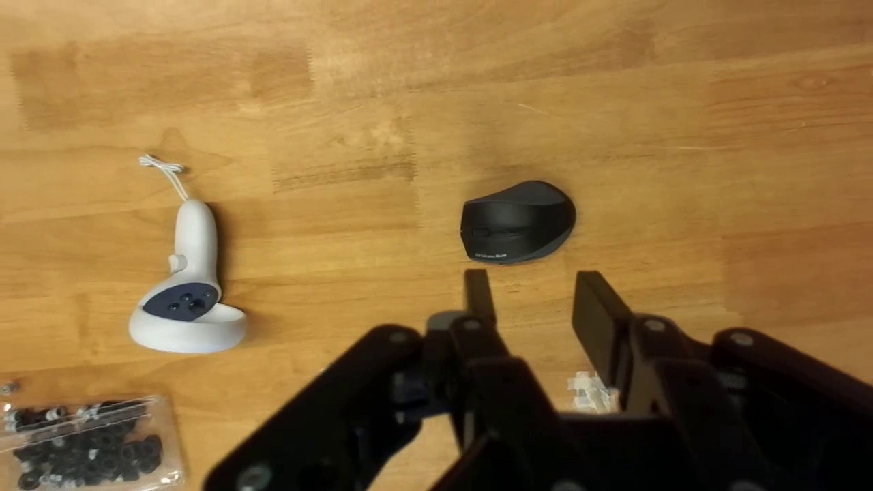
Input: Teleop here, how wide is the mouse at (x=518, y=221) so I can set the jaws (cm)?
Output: 6.7 cm
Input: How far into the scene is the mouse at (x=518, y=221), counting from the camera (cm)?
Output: 43.2 cm
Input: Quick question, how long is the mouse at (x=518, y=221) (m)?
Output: 0.104 m
